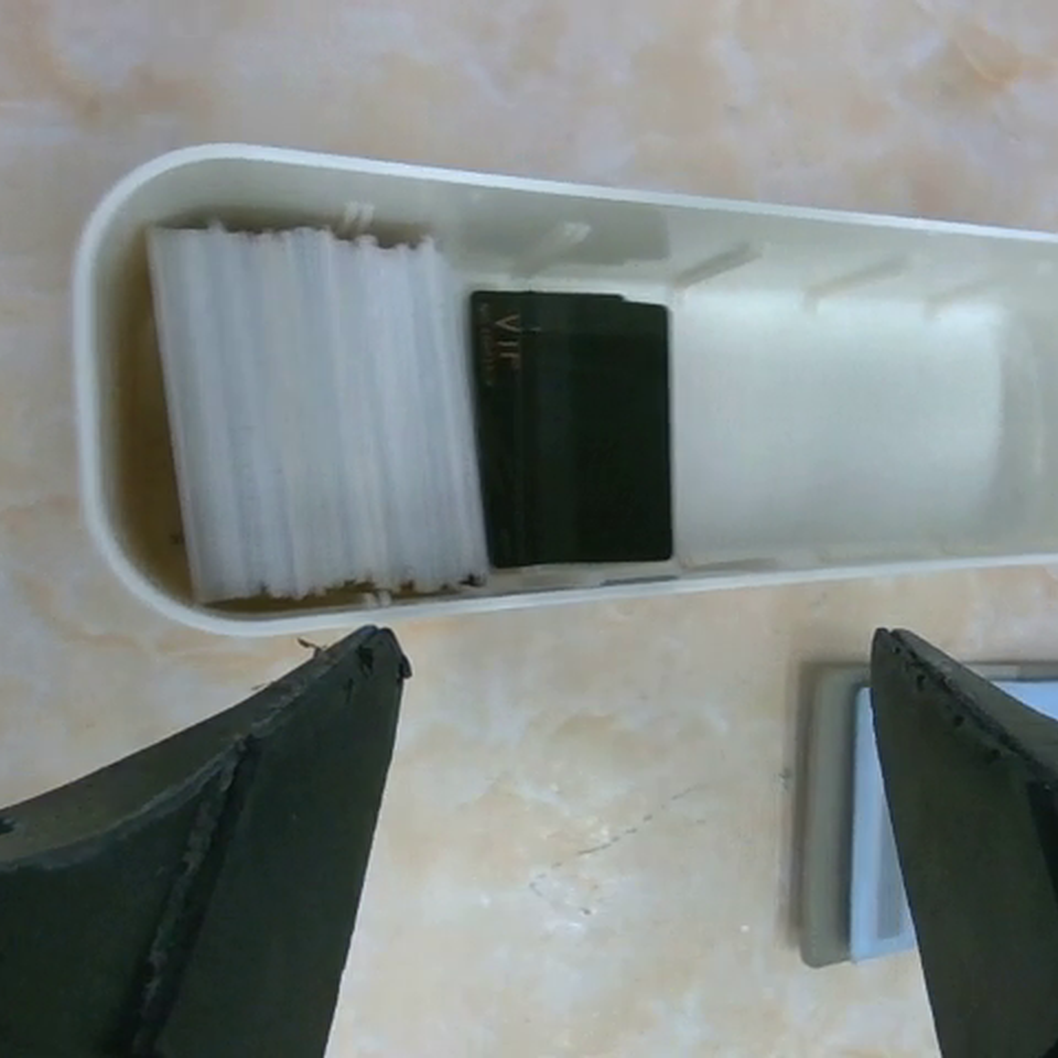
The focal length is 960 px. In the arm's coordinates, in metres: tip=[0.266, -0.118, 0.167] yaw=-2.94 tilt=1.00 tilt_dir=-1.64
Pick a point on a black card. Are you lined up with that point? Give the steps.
Black card: pixel (567, 347)
Where the gripper would land if lowered vertically: (437, 628)
Error right in the image ≈ 0.038 m
Error up in the image ≈ 0.089 m
Image right, in the arm's axes = (cos(yaw), sin(yaw)) = (cos(-2.94), sin(-2.94)) = (-0.980, -0.200)
Image up, in the arm's axes = (-sin(yaw), cos(yaw)) = (0.200, -0.980)
Move = error right · image right + error up · image up = 0.038 · (-0.980, -0.200) + 0.089 · (0.200, -0.980) = (-0.019, -0.095) m
Goal = tip + move = (0.266, -0.118) + (-0.019, -0.095) = (0.247, -0.213) m
Distance to move = √((-0.019)² + (-0.095)²) = 0.097 m
Lined up (within 0.02 m)? 0.097 ≥ 0.02, so no
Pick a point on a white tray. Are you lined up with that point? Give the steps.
White tray: pixel (951, 395)
Where the gripper would land if lowered vertically: (437, 628)
Error right in the image ≈ 0.197 m
Error up in the image ≈ 0.089 m
Image right, in the arm's axes = (cos(yaw), sin(yaw)) = (cos(-2.94), sin(-2.94)) = (-0.980, -0.200)
Image up, in the arm's axes = (-sin(yaw), cos(yaw)) = (0.200, -0.980)
Move = error right · image right + error up · image up = 0.197 · (-0.980, -0.200) + 0.089 · (0.200, -0.980) = (-0.175, -0.127) m
Goal = tip + move = (0.266, -0.118) + (-0.175, -0.127) = (0.091, -0.245) m
Distance to move = √((-0.175)² + (-0.127)²) = 0.216 m
Lined up (within 0.02 m)? 0.216 ≥ 0.02, so no
